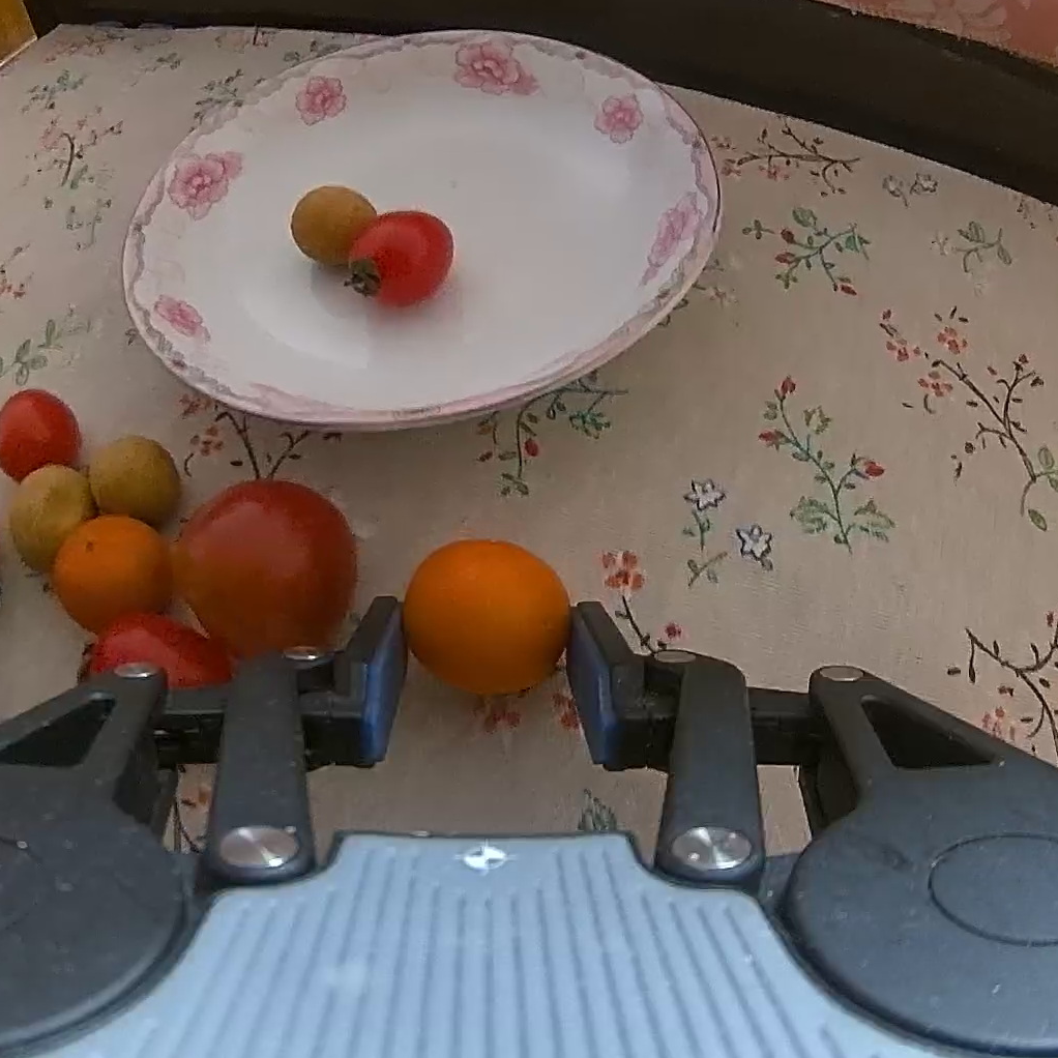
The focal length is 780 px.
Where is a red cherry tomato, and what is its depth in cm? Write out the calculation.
Location: (404, 255)
Opposite edges: (350, 254), (451, 261)
Size in the image = √((451 − 350)² + (261 − 254)²) = 101 px
Physical size ≈ 2.9 cm
Distance from the camera = focal length × physical size / size in the image = 780 × 2.9 / 101 = 22.4 cm
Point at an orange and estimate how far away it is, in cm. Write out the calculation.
Location: (485, 610)
Opposite edges: (486, 540), (486, 694)
Size in the image = 694 − 540 = 154 px
Physical size ≈ 2.8 cm
Distance from the camera = focal length × physical size / size in the image = 780 × 2.8 / 154 = 14.2 cm
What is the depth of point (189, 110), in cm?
31.5
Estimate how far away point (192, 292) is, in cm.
22.4
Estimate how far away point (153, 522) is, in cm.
19.2
